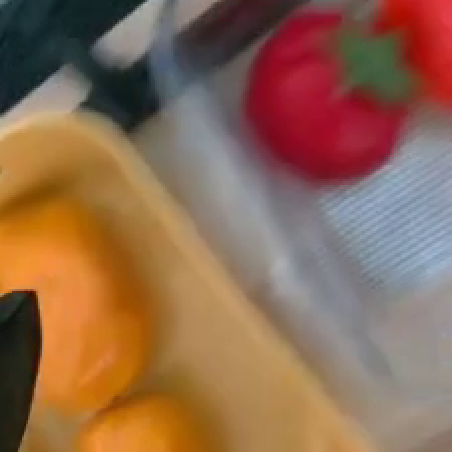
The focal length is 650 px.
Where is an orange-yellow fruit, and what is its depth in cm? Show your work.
Position in the image: (52, 253)
Edges: (16, 207), (120, 396)
Span in pixels = √((120 − 16)² + (396 − 207)²) = 216 px
Physical span ≈ 8.9 cm
Distance from the camera = focal length × physical span / span in pixels = 650 × 8.9 / 216 = 26.8 cm
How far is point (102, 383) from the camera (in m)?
0.26
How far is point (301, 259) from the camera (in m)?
0.30
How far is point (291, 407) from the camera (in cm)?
29.5
